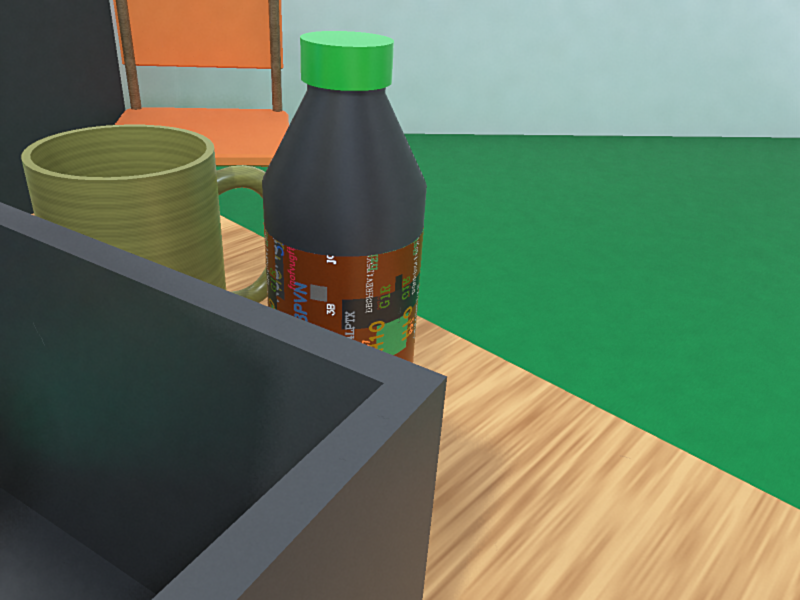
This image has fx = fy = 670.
Q1. What depth does the camera see the bottle at (346,200) at (centimetres)? Answer in JSON.
A1. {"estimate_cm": 21.4}

Q2. What depth does the camera see point (51,227) at (centimetres)? Answer in JSON.
A2. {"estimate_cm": 16.8}

Q3. What depth does the camera see point (261,516) at (centimetres)? Answer in JSON.
A3. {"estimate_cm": 9.2}

Q4. What depth does the camera see point (452,258) at (centimetres)? Answer in JSON.
A4. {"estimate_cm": 218.3}

Q5. What depth does the camera see point (174,290) at (centimetres)? Answer in JSON.
A5. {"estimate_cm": 14.4}

Q6. What depth does the camera see point (18,141) at (centimetres)? Answer in JSON.
A6. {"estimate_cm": 165.8}

Q7. Is point (346,268) at a shallower depth than point (6,256)? Answer in JSON.
A7. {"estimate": false}

